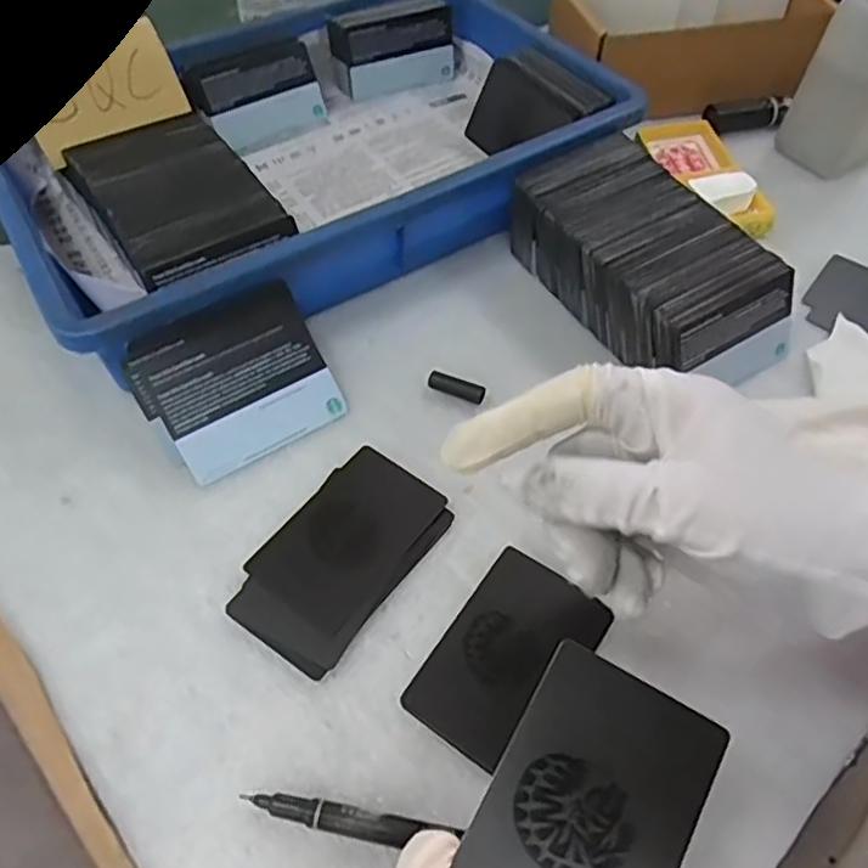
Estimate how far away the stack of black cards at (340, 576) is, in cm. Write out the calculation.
Edge pixels: (407, 470), (265, 644)
True size ≈ 10.2 cm
Apparent size = √((407 - 265)² + (644 - 470)²) = 225 px
Focal length ≈ 700 px
Depth = focal length · true size / apparent size = 700 · 10.2 / 225 = 31.7 cm
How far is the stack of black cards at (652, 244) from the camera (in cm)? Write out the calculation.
Edge pixels: (527, 170), (768, 367)
True size ≈ 17.8 cm
Apparent size = √((768 - 527)² + (367 - 170)²) = 311 px
Depth = focal length · true size / apparent size = 700 · 17.8 / 311 = 40.1 cm
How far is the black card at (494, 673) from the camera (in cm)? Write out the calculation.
Edge pixels: (564, 578), (447, 743)
True size ≈ 8.5 cm
Apparent size = √((564 - 447)² + (743 - 578)²) = 202 px
Depth = focal length · true size / apparent size = 700 · 8.5 / 202 = 29.5 cm
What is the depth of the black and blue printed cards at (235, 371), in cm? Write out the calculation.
Edge pixels: (149, 421), (313, 339)
True size ≈ 9.2 cm
Apparent size = √((313 - 149)² + (421 - 339)²) = 183 px
Depth = focal length · true size / apparent size = 700 · 9.2 / 183 = 35.2 cm
